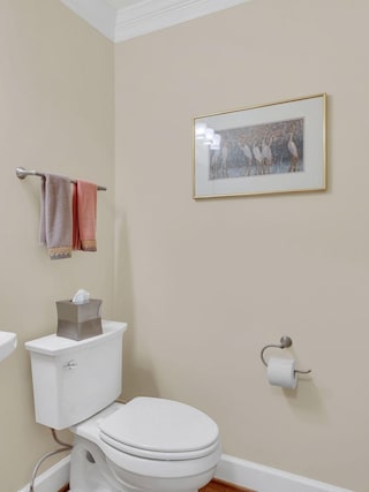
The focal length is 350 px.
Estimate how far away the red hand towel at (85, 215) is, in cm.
171.7
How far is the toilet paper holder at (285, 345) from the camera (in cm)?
164.4
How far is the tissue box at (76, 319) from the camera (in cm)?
157.3
